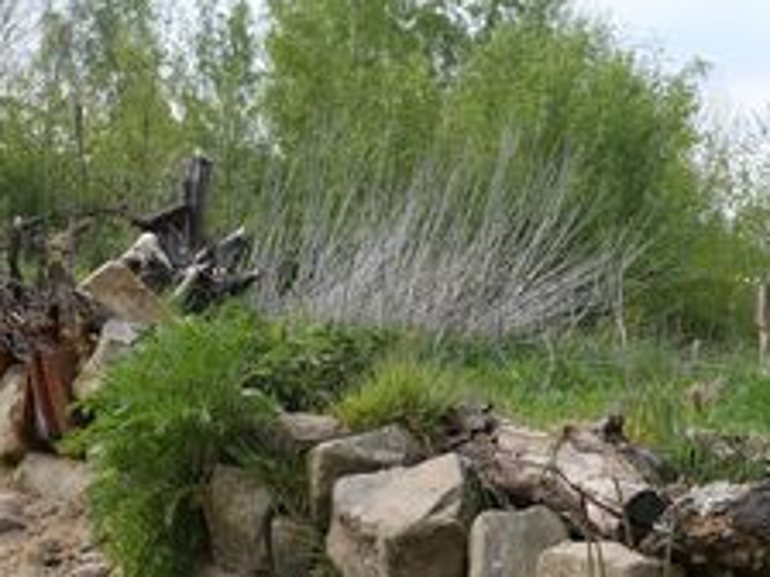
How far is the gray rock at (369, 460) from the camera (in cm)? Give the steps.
Edge pixels: (310, 511), (415, 437)
Actual size ≈ 39.5 cm
Apparent size = √((415 − 310)² + (511 − 437)²) = 128 px
Focal length ≈ 1570 px
Distance = focal length × actual size / apparent size = 1570 × 39.5 / 128 = 484.5 cm
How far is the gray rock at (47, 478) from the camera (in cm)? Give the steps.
Edge pixels: (13, 473), (87, 487)
Actual size ≈ 30.7 cm
Apparent size = √((87 − 13)² + (487 − 473)²) = 75 px
Distance = focal length × actual size / apparent size = 1570 × 30.7 / 75 = 642.7 cm
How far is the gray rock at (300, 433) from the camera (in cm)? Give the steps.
Edge pixels: (266, 428), (345, 428)
Actual size ≈ 25.0 cm
Apparent size = 345 − 266 = 79 px
Distance = focal length × actual size / apparent size = 1570 × 25.0 / 79 = 496.8 cm
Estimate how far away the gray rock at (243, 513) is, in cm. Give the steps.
Edge pixels: (243, 468), (234, 572)
Actual size ≈ 33.3 cm
Apparent size = √((243 − 234)² + (572 − 468)²) = 104 px
Distance = focal length × actual size / apparent size = 1570 × 33.3 / 104 = 502.7 cm
